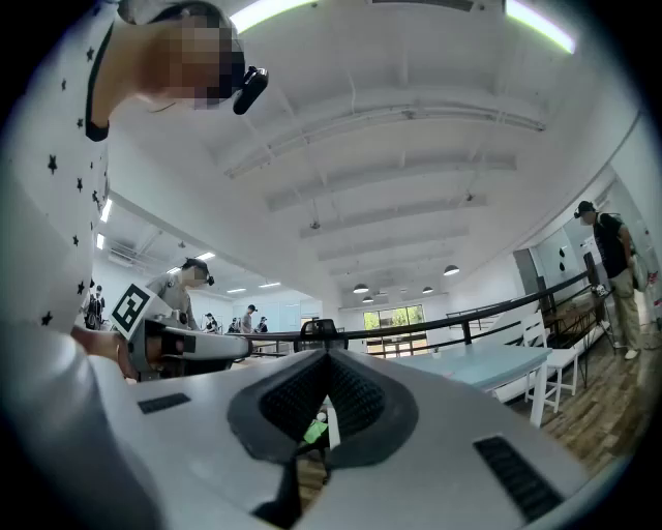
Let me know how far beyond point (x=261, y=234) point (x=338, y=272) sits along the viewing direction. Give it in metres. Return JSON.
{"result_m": 3.81}
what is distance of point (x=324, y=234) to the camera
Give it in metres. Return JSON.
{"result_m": 4.67}
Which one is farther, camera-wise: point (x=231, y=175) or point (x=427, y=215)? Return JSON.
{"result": "point (x=427, y=215)"}
